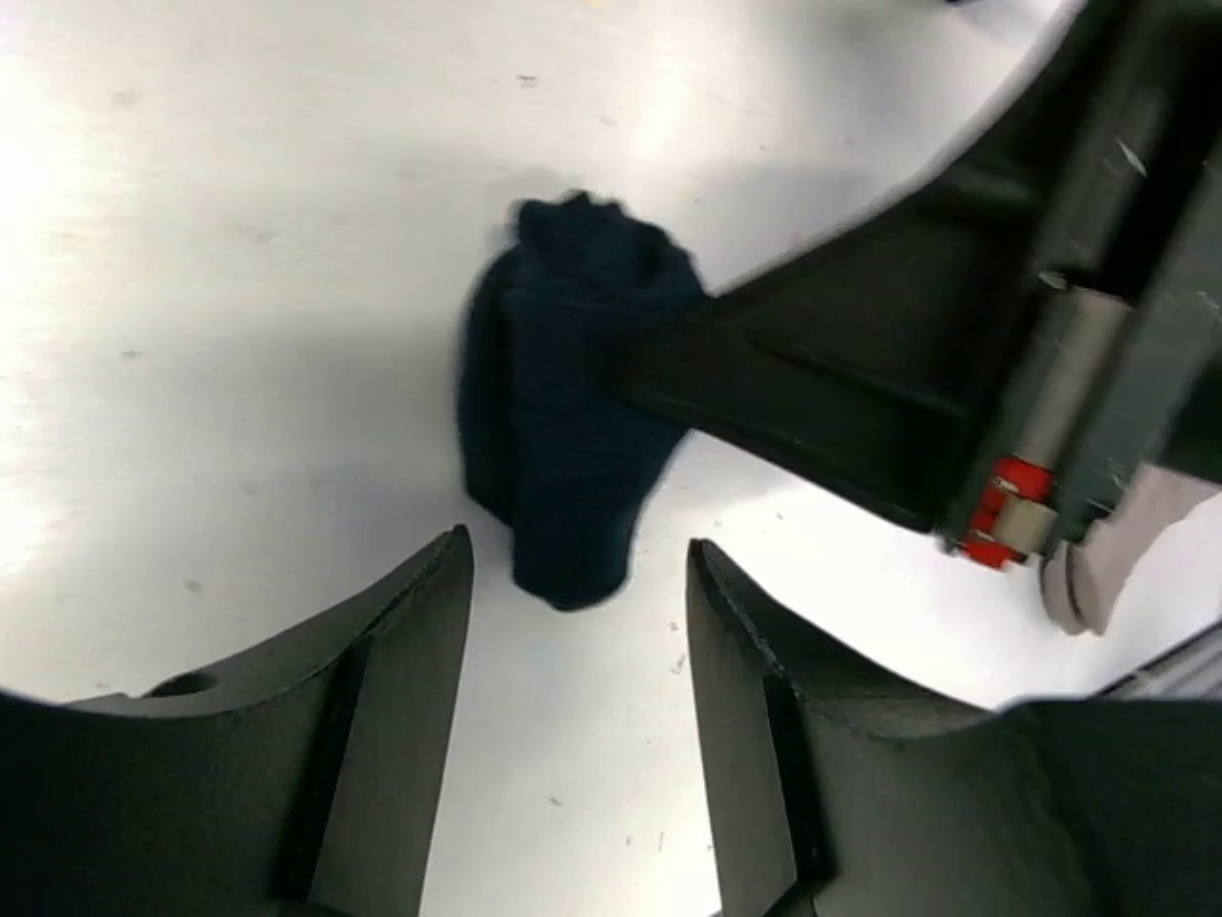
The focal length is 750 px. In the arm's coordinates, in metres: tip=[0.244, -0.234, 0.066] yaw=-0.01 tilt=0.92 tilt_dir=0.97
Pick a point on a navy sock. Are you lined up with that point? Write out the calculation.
Navy sock: at (562, 459)
Going straight down, the gripper lands at: (457, 502)
Gap right in the image ≈ 0.012 m
Gap up in the image ≈ 0.014 m
Image right, in the arm's axes = (cos(yaw), sin(yaw)) = (cos(-0.01), sin(-0.01)) = (1.000, -0.010)
Image up, in the arm's axes = (-sin(yaw), cos(yaw)) = (0.010, 1.000)
Move = gap right × image right + gap up × image up = 0.012 × (1.000, -0.010) + 0.014 × (0.010, 1.000) = (0.012, 0.014) m
Target = tip + move = (0.244, -0.234) + (0.012, 0.014) = (0.256, -0.220) m
Length of the move = √(0.012² + 0.014²) = 0.018 m
Lined up (within 0.02 m)? 0.018 < 0.02, so yes
